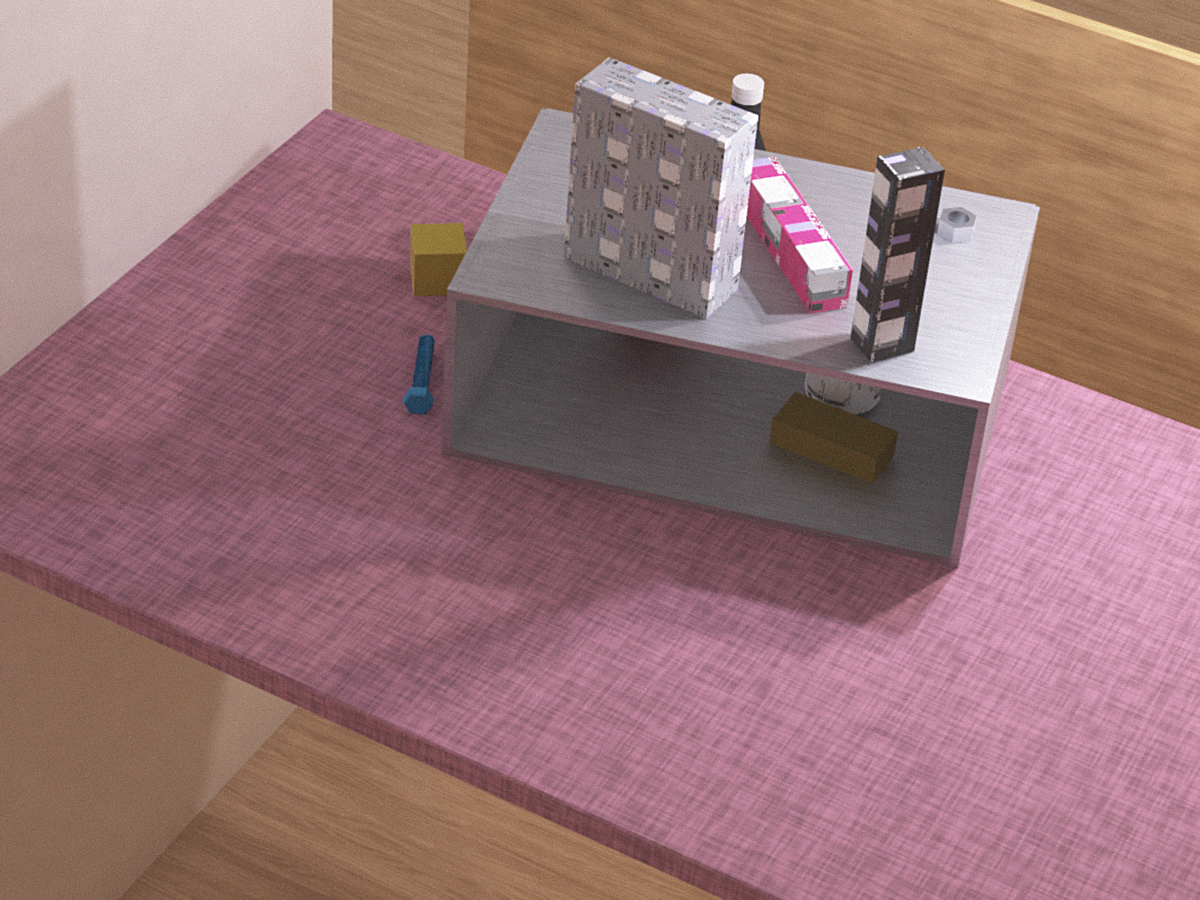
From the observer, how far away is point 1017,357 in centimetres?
325.2

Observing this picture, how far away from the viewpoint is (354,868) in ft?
11.147

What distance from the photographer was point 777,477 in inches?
104.13

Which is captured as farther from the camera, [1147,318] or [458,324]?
[1147,318]

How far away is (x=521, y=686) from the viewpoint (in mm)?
2423

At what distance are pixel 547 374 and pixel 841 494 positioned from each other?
0.318m

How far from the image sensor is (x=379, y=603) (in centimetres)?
249.2

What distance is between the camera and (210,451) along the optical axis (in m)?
2.636

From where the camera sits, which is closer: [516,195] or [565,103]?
[516,195]

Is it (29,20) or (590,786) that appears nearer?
(590,786)

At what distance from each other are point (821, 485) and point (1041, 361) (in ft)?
2.239

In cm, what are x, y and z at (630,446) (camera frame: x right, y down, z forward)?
(2.9, -0.3, 266.6)

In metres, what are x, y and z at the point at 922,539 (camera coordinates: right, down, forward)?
(0.295, 0.082, 2.590)

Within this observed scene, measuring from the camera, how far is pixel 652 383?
2742 mm

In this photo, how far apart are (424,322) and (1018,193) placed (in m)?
0.729

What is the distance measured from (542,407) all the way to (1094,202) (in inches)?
29.21

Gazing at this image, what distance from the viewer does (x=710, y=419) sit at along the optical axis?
270.5 centimetres
